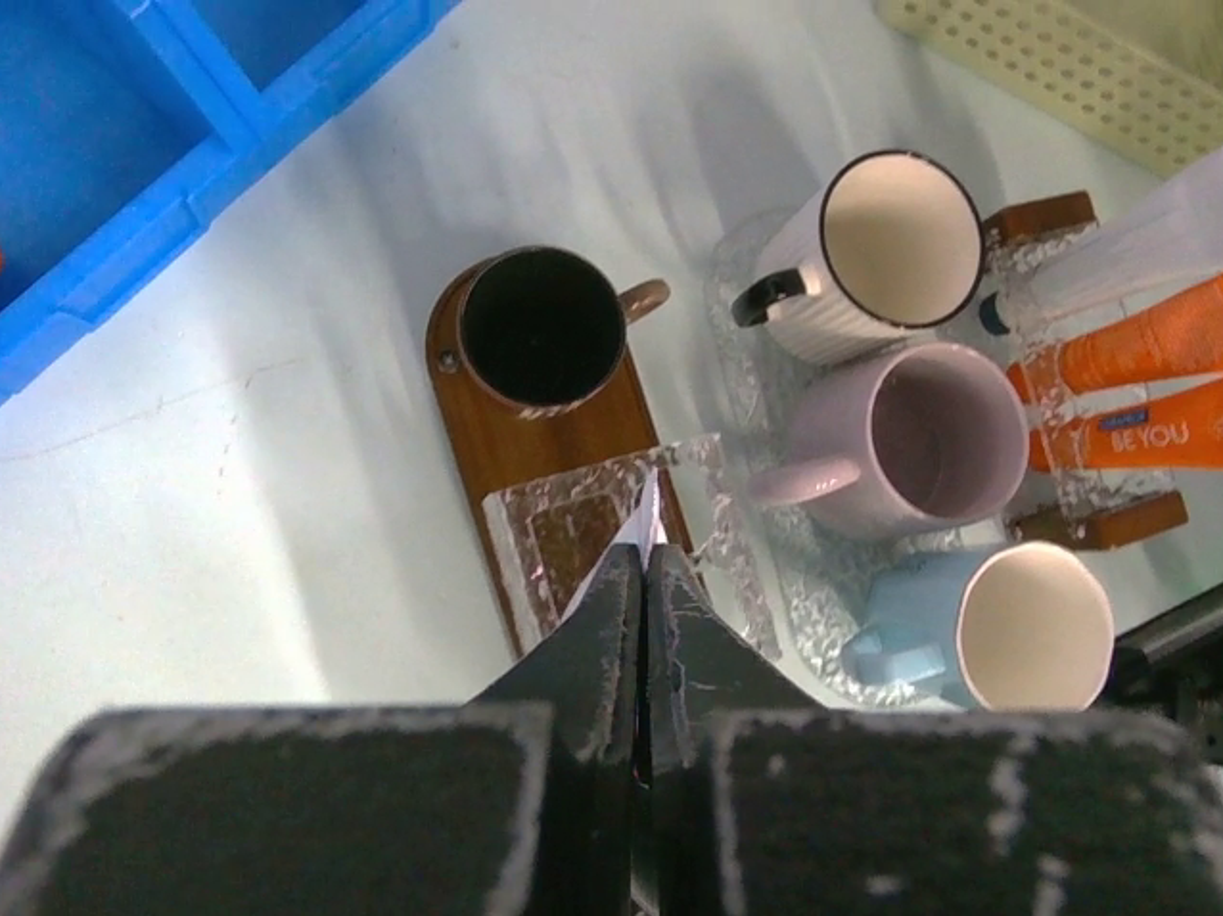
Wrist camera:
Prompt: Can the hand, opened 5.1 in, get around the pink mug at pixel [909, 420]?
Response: Yes

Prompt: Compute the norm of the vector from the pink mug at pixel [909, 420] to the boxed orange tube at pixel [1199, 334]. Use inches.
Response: 5.7 in

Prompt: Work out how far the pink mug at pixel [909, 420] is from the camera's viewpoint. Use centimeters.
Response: 46.8 cm

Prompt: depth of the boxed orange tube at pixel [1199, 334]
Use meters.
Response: 0.375 m

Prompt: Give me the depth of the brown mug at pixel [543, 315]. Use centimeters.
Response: 36.0 cm

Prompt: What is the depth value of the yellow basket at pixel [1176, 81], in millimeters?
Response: 473 mm

